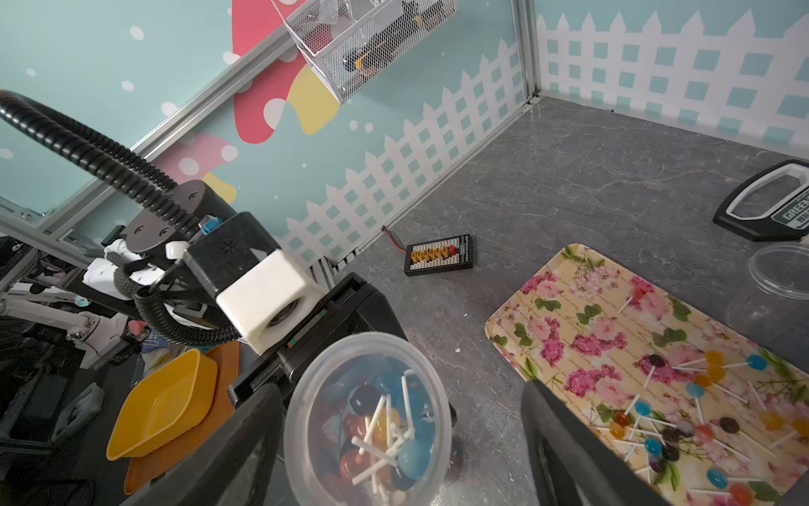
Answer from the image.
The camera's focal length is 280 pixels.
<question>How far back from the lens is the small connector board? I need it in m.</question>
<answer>~0.613 meters</answer>
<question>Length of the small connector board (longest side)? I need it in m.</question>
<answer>~0.153 meters</answer>
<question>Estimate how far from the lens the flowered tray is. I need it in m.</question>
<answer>~0.420 meters</answer>
